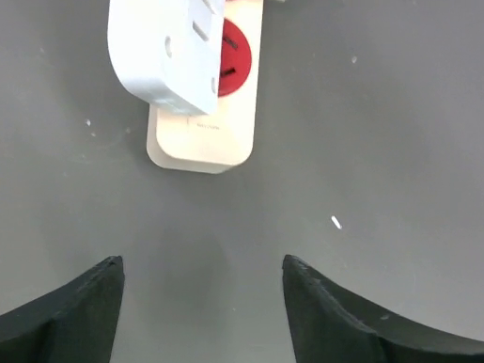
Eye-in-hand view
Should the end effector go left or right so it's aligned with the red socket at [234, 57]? I'd say right.
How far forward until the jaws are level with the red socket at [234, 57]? The red socket at [234, 57] is 7.3cm ahead.
